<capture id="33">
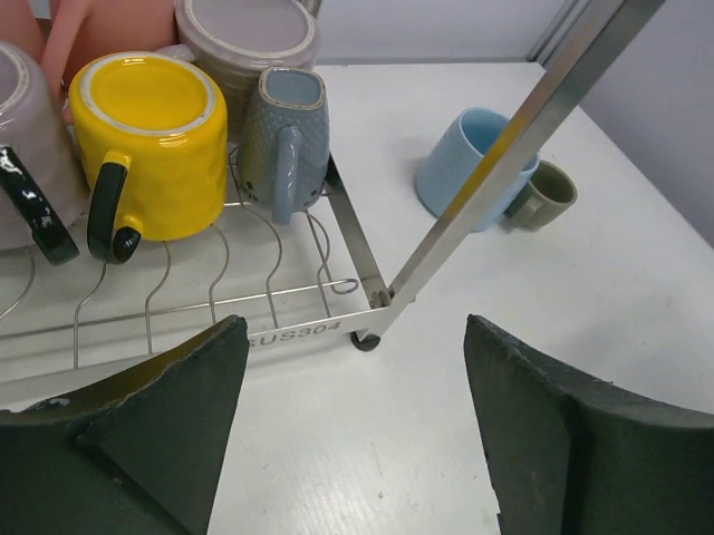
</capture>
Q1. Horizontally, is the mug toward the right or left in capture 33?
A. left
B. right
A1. A.

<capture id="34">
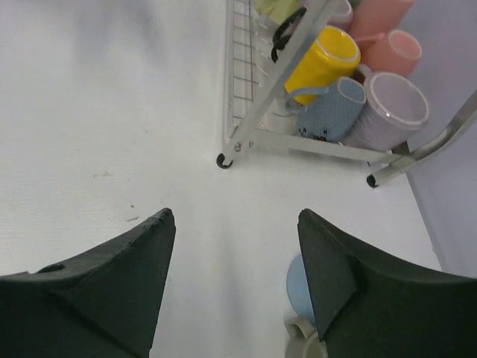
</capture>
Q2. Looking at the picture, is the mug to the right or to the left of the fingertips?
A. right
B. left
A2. A.

